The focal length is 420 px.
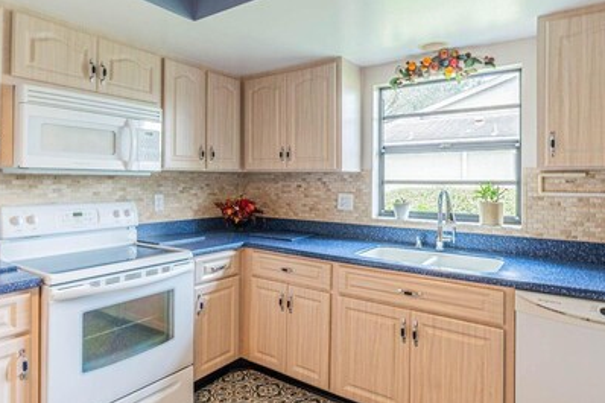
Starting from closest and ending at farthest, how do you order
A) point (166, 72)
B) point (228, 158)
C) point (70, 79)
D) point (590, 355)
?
1. point (590, 355)
2. point (70, 79)
3. point (166, 72)
4. point (228, 158)

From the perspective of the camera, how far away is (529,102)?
2406 millimetres

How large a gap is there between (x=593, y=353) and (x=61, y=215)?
8.54ft

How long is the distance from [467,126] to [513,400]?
1.55m

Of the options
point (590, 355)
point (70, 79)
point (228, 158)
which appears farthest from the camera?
point (228, 158)

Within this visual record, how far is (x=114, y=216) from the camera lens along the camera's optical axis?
2.61 metres

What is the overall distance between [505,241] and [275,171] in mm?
1586

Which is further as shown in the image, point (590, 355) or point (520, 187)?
point (520, 187)

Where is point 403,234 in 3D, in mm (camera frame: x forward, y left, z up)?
(2814, -663, -211)

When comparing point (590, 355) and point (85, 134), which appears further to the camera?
point (85, 134)

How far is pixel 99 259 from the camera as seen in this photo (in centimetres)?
216

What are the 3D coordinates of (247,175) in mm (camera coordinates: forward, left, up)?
(3634, 484, 234)

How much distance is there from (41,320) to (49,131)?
2.87 feet

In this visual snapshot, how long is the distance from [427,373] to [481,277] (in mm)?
564

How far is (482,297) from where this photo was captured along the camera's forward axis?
6.40ft

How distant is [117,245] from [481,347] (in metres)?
2.10

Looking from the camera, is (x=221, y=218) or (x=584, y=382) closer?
(x=584, y=382)

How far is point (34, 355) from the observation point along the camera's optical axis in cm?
182

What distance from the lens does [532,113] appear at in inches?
94.1

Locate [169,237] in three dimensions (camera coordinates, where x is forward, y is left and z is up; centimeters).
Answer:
(299, 94, -25)

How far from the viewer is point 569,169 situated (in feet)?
7.23

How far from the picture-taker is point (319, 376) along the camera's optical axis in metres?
2.53

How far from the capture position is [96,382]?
6.46 feet
